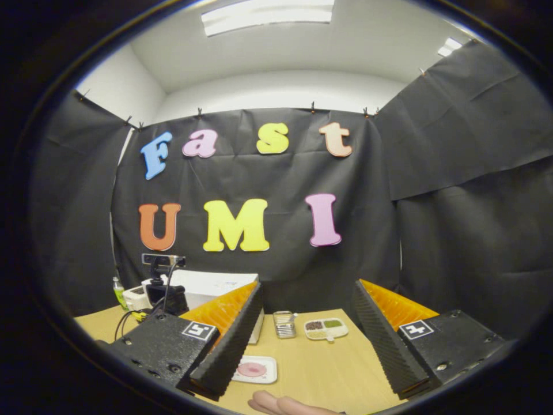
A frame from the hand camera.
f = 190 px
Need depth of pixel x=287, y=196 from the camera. 101.1 centimetres
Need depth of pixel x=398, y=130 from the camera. 84.5 centimetres
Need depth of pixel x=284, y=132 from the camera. 110.7 centimetres
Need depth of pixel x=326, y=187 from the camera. 100.7 centimetres
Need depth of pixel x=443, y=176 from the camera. 56.1 centimetres
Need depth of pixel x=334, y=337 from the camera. 49.5 centimetres
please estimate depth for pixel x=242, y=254 95.0 centimetres
